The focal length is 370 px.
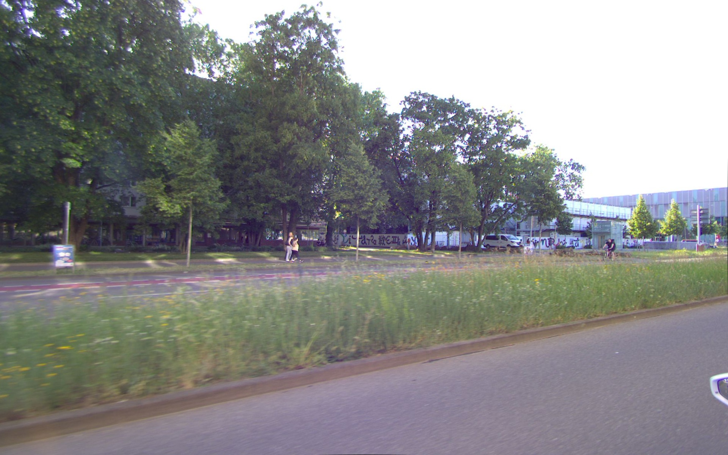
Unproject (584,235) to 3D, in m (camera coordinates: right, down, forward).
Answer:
(40.57, 0.99, 69.60)

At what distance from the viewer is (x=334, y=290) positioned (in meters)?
5.93

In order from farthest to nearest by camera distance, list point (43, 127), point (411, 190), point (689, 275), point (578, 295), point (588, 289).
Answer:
point (411, 190) → point (43, 127) → point (689, 275) → point (588, 289) → point (578, 295)

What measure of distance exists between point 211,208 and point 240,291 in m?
15.8

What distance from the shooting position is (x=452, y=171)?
2808 cm

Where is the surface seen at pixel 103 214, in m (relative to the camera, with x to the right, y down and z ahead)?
(-15.87, -0.91, 22.49)

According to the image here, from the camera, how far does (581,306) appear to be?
6.27 meters

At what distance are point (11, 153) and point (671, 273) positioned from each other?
79.9 feet

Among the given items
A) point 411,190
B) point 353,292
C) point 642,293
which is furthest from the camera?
point 411,190

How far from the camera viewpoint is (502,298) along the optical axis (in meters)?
5.48

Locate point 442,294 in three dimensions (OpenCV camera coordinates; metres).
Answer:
(1.13, 0.93, 5.58)

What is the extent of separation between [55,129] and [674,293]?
2426 cm

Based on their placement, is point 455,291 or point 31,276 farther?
point 31,276

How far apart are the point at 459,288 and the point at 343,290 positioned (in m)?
1.96

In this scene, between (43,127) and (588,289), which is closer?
(588,289)

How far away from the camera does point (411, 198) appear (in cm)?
3655

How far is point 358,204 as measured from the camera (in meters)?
23.3

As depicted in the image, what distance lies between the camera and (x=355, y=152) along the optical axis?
2352cm

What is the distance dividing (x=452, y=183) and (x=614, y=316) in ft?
71.8

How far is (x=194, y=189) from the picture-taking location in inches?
738

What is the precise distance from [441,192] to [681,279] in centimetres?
1936

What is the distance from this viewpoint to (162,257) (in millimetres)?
21880

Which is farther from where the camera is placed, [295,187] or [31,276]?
[295,187]
